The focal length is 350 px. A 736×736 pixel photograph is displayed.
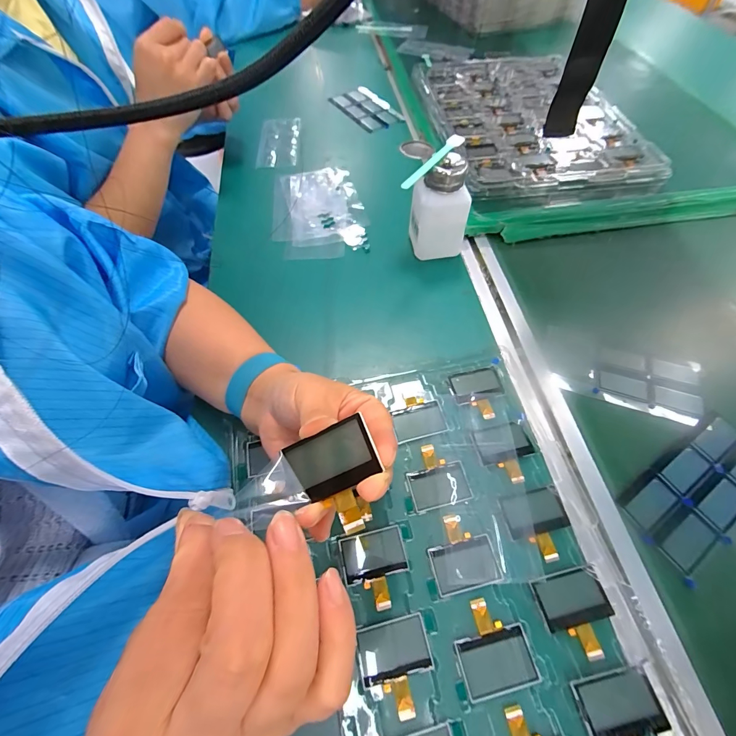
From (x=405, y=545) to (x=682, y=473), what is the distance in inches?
9.25

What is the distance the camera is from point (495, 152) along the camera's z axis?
0.468 metres

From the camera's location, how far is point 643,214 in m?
0.436

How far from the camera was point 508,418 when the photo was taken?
30.1 cm

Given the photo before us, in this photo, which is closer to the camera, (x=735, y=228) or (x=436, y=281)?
(x=436, y=281)

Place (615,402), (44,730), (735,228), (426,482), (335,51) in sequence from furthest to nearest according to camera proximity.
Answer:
(335,51) → (735,228) → (615,402) → (426,482) → (44,730)

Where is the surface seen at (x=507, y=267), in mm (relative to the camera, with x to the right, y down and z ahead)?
(166, -119, 413)

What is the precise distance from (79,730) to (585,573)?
0.290 metres

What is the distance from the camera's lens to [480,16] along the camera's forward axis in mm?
699

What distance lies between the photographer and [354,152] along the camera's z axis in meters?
0.574

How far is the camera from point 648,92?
1.965 feet

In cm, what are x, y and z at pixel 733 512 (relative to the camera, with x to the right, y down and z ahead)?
(28.5, 11.2, 27.0)

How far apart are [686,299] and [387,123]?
1.619 feet

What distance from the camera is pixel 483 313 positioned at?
1.202 ft

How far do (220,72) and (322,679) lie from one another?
2.024ft

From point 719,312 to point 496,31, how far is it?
2.372 feet

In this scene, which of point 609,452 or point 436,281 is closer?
point 609,452

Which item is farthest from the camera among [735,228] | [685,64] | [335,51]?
[685,64]

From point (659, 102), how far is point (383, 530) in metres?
0.824

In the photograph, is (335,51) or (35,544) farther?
(335,51)

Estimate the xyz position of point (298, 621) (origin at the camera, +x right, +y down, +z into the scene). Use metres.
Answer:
(-0.022, 0.082, 0.112)

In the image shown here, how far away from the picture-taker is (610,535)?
0.842 ft

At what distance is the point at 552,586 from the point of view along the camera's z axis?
0.239 meters
